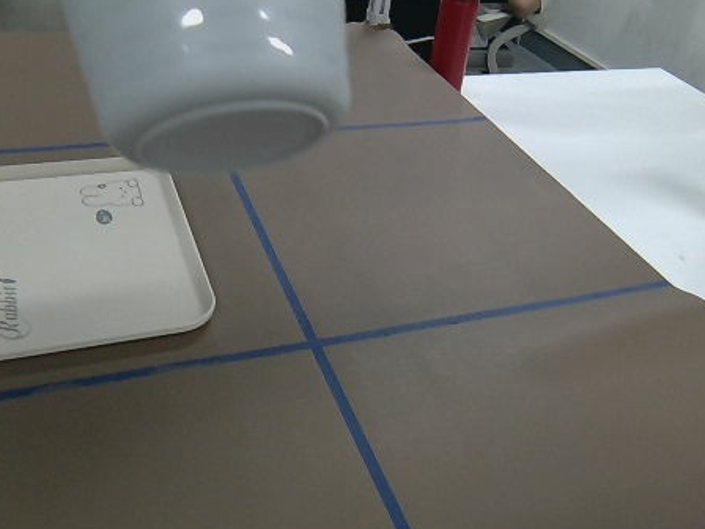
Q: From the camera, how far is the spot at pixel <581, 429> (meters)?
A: 0.59 m.
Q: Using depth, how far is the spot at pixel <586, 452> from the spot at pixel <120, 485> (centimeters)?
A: 36 cm.
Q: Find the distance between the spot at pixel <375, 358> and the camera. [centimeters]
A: 64 cm.
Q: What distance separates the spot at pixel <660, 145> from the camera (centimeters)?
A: 131 cm.
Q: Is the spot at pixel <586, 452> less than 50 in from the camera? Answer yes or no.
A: Yes.
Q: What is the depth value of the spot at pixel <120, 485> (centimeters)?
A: 50 cm.
